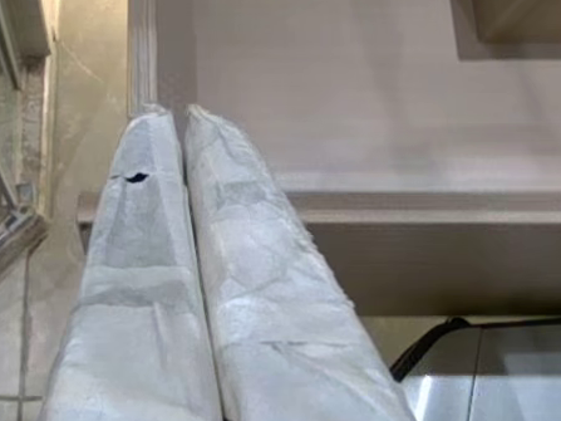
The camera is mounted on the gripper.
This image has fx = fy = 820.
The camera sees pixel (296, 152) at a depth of 535 mm.
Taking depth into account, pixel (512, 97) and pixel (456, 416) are 209 mm apart.
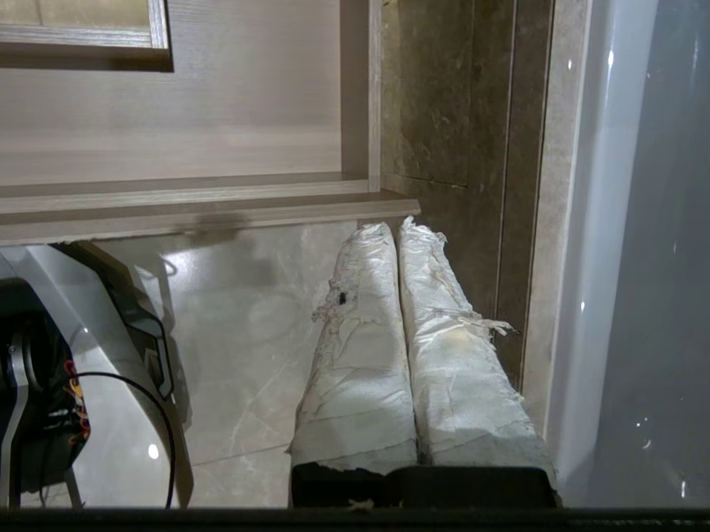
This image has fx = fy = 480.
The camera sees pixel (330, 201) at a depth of 586 mm.
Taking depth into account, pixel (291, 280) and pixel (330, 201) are 349 mm apart.
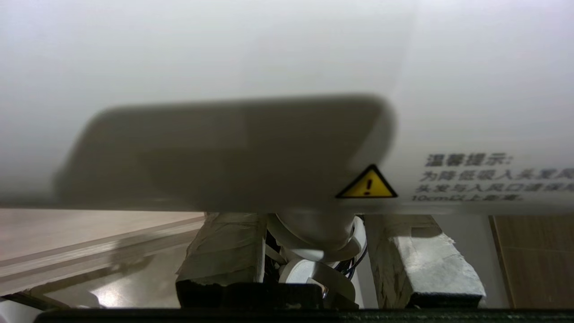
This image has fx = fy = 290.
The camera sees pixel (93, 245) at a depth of 587 mm.
